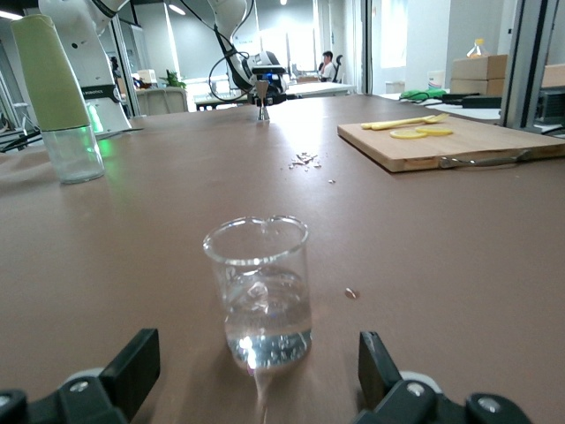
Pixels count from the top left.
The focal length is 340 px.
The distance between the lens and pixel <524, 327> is 167 millimetres.
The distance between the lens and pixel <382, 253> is 250 millimetres.
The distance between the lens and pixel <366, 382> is 136 millimetres.
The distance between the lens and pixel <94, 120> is 1022 millimetres.
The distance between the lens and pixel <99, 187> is 496 millimetres.
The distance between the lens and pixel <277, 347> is 160 millimetres.
